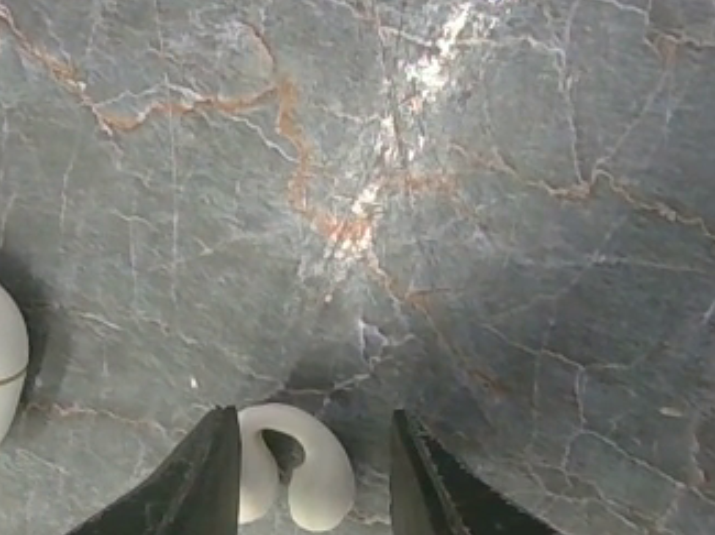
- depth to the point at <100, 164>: 16.4 centimeters
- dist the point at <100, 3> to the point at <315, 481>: 9.5 centimeters
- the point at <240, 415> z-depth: 15.5 centimeters
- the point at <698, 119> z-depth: 12.5 centimeters
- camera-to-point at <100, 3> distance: 15.7 centimeters
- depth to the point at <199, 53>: 15.2 centimeters
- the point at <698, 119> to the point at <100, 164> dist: 10.5 centimeters
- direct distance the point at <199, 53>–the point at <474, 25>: 4.9 centimeters
